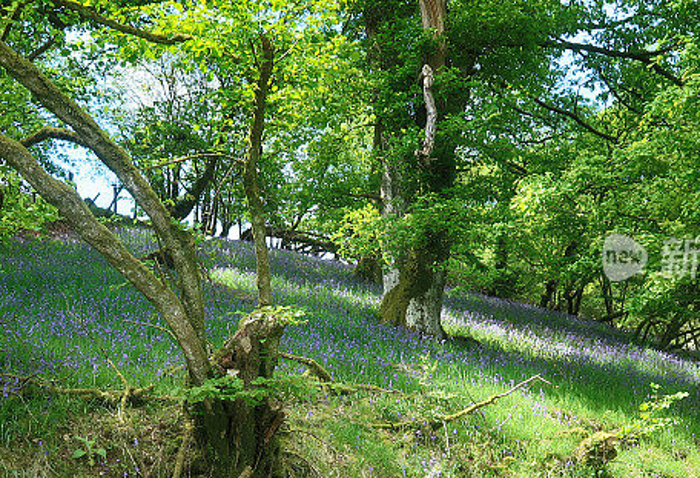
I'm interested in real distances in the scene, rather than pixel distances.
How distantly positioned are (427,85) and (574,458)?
6634 millimetres

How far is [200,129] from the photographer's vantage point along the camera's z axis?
8.02 m

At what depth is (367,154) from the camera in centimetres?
1371

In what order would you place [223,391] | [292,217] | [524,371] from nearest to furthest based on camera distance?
[223,391] < [524,371] < [292,217]

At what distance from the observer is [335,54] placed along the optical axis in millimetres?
7750

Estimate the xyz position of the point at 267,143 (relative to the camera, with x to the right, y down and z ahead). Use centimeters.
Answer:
(-107, -123, 884)

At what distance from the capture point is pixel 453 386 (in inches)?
382

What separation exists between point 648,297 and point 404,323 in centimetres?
454

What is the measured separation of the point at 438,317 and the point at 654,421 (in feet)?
16.5

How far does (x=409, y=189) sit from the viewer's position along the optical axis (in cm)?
1317

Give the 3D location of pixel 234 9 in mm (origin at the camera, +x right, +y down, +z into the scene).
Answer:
(-1014, -1990, 5973)

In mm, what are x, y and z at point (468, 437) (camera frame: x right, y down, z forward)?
(1524, 2550, 8760)

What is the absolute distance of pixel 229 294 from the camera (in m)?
12.6

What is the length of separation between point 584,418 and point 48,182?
8.24 metres

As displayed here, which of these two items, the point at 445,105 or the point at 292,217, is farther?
the point at 292,217

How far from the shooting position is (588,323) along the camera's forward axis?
24.8 metres

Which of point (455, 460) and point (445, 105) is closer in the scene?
point (455, 460)

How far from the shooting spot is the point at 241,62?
21.2 ft

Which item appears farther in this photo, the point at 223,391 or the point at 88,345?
the point at 88,345

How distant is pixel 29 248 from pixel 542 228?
1083 cm

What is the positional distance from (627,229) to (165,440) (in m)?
8.38

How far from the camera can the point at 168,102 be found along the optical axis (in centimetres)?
2432

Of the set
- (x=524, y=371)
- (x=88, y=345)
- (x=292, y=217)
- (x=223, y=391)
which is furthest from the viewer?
(x=292, y=217)
